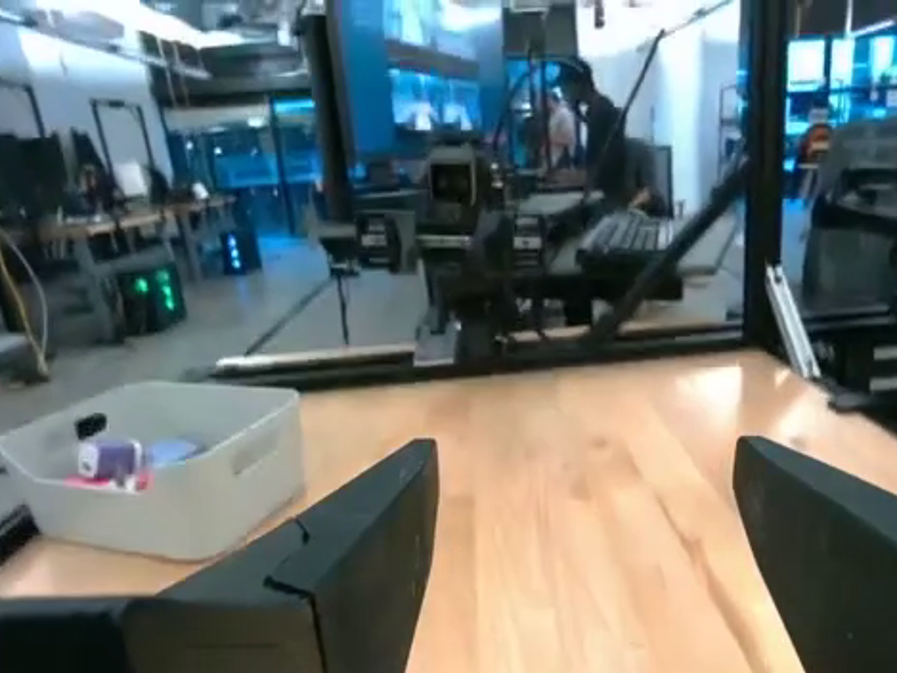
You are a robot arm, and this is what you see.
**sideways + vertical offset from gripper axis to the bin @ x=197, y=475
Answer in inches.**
9.3in left; 6.6in down

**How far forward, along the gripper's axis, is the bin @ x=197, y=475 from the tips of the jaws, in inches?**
10.6in

